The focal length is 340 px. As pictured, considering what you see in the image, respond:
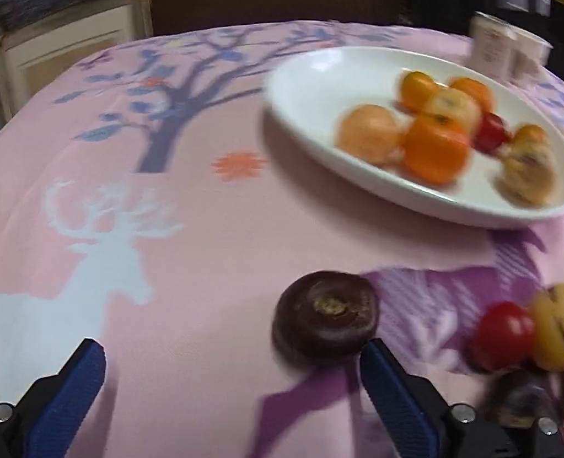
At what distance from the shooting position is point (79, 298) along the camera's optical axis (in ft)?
0.474

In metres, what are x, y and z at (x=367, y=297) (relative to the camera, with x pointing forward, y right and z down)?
(0.124, 0.033, 0.025)

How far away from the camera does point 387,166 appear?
0.205 metres

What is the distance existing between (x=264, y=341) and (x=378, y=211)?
0.329ft

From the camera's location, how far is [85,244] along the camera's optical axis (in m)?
0.169

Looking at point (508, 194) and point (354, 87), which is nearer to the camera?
point (508, 194)

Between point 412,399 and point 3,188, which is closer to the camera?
point 412,399

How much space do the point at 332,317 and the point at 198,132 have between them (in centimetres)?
18.8

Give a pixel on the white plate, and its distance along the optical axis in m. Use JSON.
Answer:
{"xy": [303, 77], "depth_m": 0.266}

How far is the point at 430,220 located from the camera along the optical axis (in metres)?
0.185

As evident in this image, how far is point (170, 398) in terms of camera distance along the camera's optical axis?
117 mm

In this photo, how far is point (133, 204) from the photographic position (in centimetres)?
19.5

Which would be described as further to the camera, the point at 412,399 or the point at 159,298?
the point at 159,298

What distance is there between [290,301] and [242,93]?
231mm

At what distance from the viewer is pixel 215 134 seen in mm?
246

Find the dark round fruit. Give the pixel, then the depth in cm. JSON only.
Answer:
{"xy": [326, 318], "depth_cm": 11.8}

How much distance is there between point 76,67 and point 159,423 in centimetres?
54.5

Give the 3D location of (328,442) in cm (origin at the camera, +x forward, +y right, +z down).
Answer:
(10.8, 2.0, 7.8)

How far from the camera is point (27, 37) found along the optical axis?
2.690 feet
